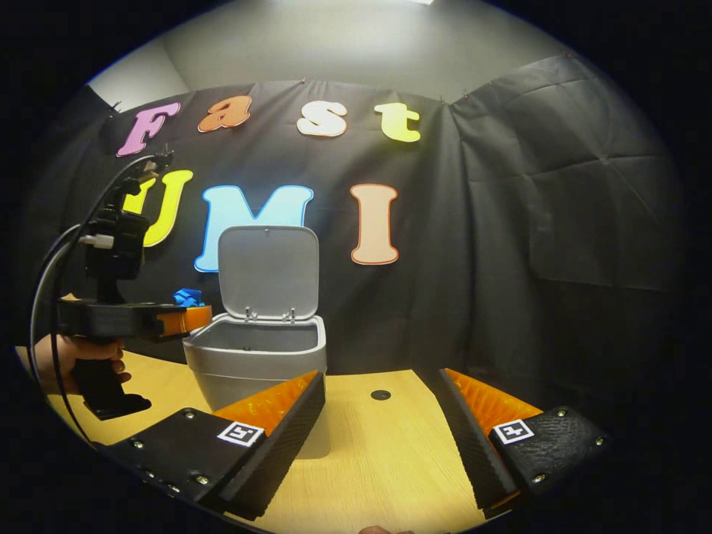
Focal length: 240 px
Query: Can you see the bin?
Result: Yes
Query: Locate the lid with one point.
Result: [271, 271]
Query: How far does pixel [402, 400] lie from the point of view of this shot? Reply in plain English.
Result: It's 554mm away.
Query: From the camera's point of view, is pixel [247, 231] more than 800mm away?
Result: No
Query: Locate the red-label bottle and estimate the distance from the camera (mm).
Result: There isn't a red-label bottle in this view.
